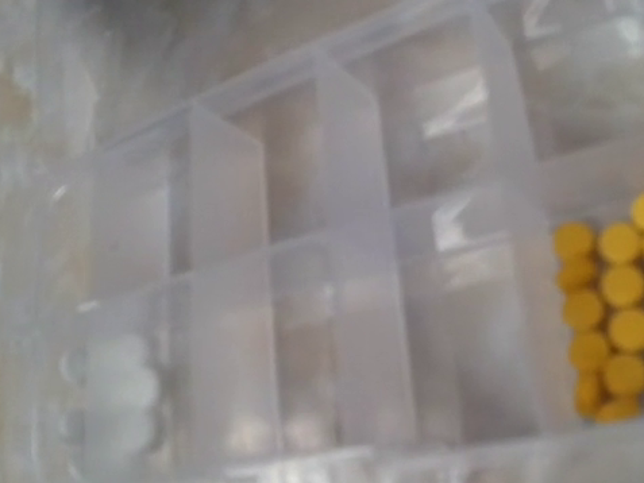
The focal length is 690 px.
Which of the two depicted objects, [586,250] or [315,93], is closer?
[586,250]

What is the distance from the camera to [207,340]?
122mm

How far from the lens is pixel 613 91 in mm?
96

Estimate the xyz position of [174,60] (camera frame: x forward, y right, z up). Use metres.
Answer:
(0.154, -0.034, 0.042)

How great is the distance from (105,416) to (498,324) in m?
0.08

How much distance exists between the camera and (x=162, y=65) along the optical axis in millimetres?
156

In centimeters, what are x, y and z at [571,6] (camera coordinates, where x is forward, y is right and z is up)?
(10.4, 4.0, 3.8)

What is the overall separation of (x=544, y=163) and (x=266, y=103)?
60 millimetres

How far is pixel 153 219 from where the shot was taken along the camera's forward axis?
0.14m

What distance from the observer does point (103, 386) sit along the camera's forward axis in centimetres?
13.9

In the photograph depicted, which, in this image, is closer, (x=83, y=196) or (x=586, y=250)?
(x=586, y=250)

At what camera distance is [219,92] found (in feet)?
0.46

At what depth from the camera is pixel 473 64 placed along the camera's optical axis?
0.11 m

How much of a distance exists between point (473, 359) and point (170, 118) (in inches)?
3.45

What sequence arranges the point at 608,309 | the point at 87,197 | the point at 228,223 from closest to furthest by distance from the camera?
1. the point at 608,309
2. the point at 228,223
3. the point at 87,197

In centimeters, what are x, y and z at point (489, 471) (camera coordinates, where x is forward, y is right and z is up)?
(9.2, 2.3, -3.2)

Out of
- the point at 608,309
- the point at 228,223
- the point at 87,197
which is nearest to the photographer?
the point at 608,309

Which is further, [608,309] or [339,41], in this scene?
[339,41]

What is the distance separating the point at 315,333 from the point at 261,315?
0.040 ft

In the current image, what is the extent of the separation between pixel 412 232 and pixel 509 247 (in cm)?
1.5

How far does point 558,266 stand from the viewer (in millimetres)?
93

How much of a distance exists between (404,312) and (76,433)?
0.263 feet

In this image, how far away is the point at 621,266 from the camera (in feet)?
0.28
